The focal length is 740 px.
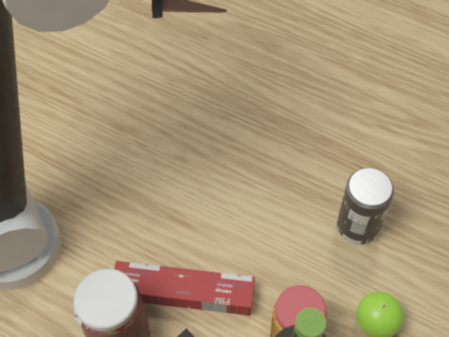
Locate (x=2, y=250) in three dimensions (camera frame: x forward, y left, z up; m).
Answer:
(0.995, 0.300, -0.111)

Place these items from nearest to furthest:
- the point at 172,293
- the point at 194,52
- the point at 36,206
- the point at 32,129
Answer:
1. the point at 172,293
2. the point at 36,206
3. the point at 32,129
4. the point at 194,52

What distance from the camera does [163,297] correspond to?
40.73 inches

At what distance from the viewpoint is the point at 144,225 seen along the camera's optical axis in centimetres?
113.2

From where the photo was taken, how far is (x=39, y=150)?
120.4 centimetres

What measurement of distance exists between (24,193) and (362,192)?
1.500 feet

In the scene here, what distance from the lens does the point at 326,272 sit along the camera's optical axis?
1087 mm

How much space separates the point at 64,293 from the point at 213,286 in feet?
0.727

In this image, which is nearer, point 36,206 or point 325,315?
point 325,315

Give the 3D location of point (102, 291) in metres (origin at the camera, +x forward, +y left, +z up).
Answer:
(0.920, 0.153, -0.154)

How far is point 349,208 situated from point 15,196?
0.454 meters

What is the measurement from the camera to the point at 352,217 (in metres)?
1.047

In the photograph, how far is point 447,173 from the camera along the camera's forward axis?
1.173m

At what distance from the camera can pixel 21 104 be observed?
1.253 metres

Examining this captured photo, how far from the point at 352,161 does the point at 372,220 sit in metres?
0.169

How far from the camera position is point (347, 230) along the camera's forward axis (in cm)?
108.5

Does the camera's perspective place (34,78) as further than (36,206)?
Yes
